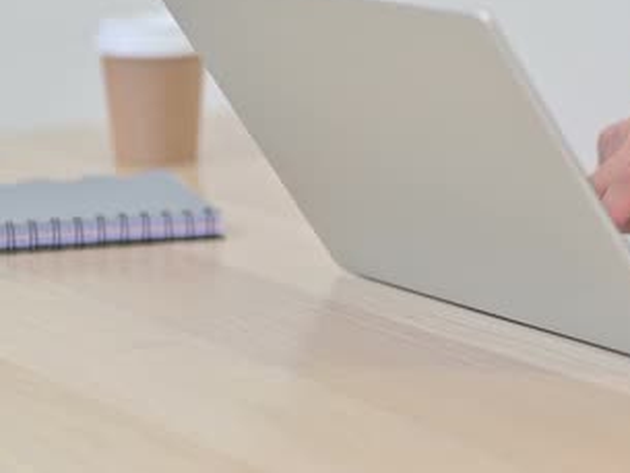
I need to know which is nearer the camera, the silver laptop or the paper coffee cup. The silver laptop
